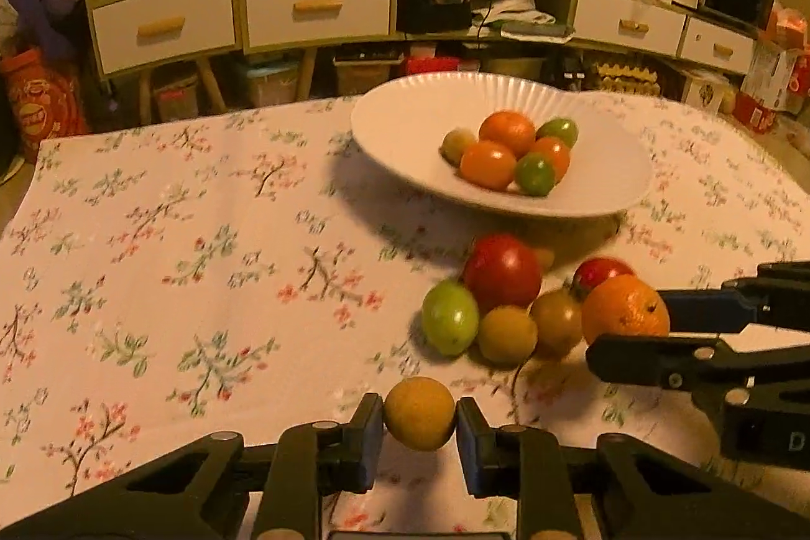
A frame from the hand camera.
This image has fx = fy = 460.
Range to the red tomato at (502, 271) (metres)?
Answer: 0.217 m
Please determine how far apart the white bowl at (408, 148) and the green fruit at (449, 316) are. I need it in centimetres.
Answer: 14.5 cm
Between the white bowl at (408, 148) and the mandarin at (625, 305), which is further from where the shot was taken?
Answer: the white bowl
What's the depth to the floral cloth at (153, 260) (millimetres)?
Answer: 240 mm
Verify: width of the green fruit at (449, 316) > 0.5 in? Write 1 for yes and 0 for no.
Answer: 1
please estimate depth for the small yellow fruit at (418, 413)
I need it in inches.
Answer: 5.5 in
